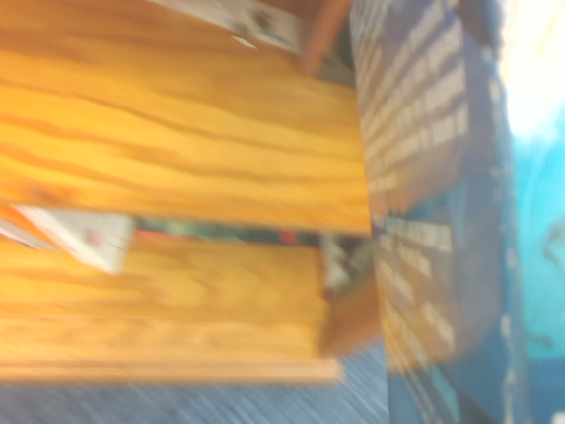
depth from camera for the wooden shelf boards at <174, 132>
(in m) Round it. 0.54m
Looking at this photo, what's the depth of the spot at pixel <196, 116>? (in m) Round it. 0.55m
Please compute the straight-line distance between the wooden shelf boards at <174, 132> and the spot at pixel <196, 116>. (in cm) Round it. 3cm
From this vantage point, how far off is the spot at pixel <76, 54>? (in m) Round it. 0.54m
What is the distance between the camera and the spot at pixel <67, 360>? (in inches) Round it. 32in
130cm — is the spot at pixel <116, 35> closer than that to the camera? yes
